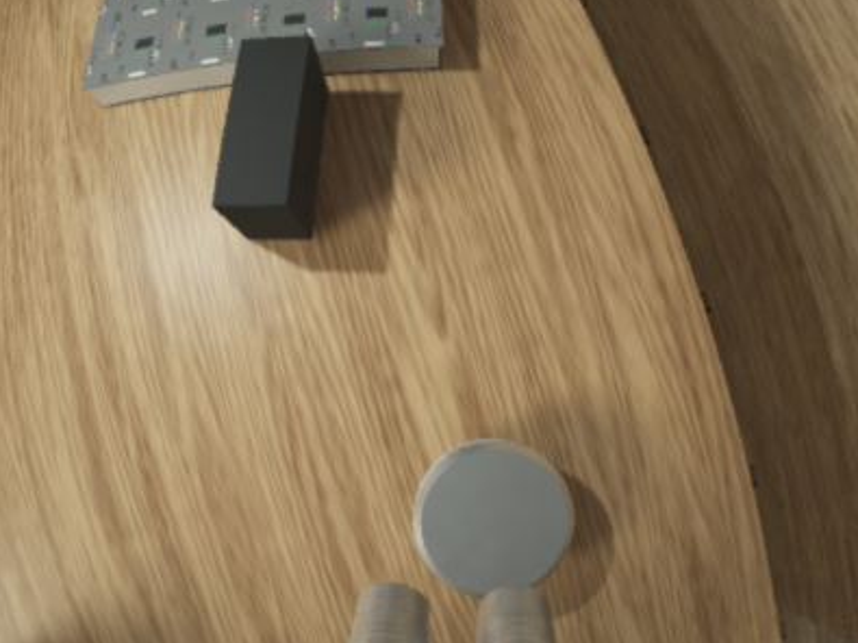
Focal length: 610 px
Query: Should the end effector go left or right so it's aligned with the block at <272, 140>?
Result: left
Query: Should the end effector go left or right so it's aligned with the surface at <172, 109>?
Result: left
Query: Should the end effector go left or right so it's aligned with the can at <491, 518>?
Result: right
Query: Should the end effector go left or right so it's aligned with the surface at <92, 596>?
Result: left
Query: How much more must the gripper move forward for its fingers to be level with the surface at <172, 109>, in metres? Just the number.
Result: 0.307
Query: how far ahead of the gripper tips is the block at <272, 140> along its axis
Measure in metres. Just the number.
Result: 0.227
